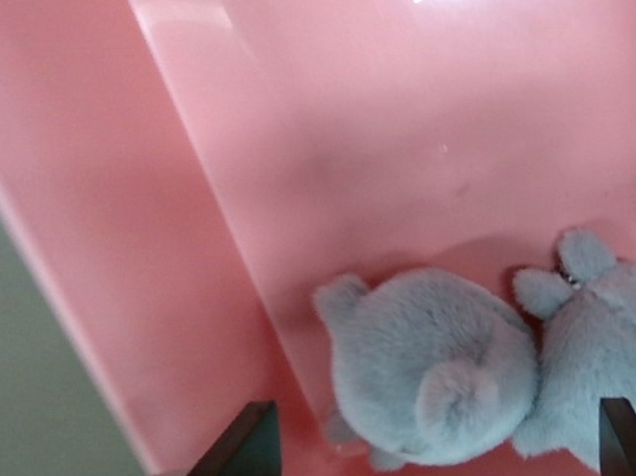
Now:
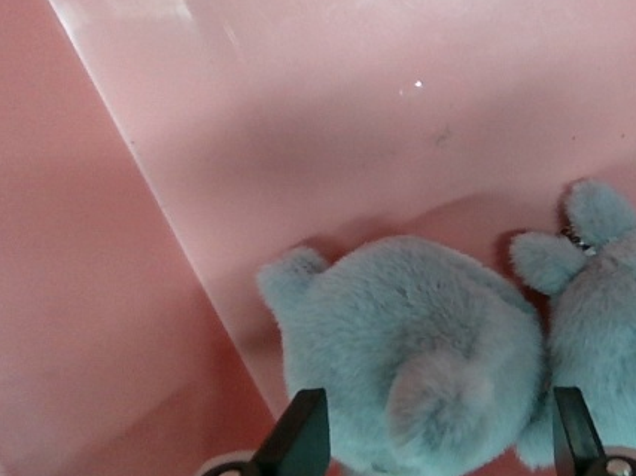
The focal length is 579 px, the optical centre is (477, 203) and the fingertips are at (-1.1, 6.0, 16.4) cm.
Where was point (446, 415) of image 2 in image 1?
[463, 406]
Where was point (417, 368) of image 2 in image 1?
[441, 371]
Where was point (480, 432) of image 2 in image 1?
[487, 421]
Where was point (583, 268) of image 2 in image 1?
[570, 299]
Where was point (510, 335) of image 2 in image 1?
[511, 349]
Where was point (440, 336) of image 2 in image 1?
[458, 348]
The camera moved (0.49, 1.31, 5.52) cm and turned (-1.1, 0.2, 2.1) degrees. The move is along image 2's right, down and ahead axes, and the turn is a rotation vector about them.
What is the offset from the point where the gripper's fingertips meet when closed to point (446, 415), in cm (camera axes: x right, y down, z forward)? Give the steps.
In image 1: (463, 406)
Lens distortion: small
With the camera's turn undone = (463, 406) rotated by (1.1, -0.2, -2.1) degrees = (468, 394)
Shift in x = 468 - 446 = 22 px
Pixels from centre = 468 - 477 = -9 px
Depth = (focal length × move right - pixels from centre × move ahead) / shift = (579 × 0.49 - (-9) × 5.52) / 22 = (283.71 - (-49.68)) / 22 = 333.39 / 22 = 15.2 cm
Right of the camera = (x - centre x) × depth / focal length = (446 - 477) × 15.2 / 579 = -0.8 cm
Down from the camera = (y - centre y) × depth / focal length = (415 - 203) × 15.2 / 579 = 5.6 cm
From the fingertips = (right, down, depth) - fingertips = (-0.8, 5.6, 15.2) - (-1.1, 6.0, 16.4) = (0.3, -0.4, -1.2) cm
Is that point where the fingertips would close? yes
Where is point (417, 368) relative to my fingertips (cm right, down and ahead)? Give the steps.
In image 1: (441, 371)
Lens distortion: small
With the camera's turn undone = (441, 371) rotated by (1.1, -0.2, -2.1) degrees = (445, 360)
Shift in x = 445 - 417 = 28 px
Pixels from centre = 445 - 477 = -32 px
Depth = (focal length × move right - pixels from centre × move ahead) / shift = (579 × 0.49 - (-32) × 5.52) / 28 = (283.71 - (-176.64)) / 28 = 460.35 / 28 = 16.4 cm
Right of the camera = (x - centre x) × depth / focal length = (417 - 477) × 16.4 / 579 = -1.7 cm
Down from the camera = (y - centre y) × depth / focal length = (368 - 203) × 16.4 / 579 = 4.7 cm
From the fingertips = (right, down, depth) - fingertips = (-1.7, 4.7, 16.4) - (-1.1, 6.0, 16.4) = (-0.6, -1.3, 0.0) cm
Is that point where the fingertips would close? maybe
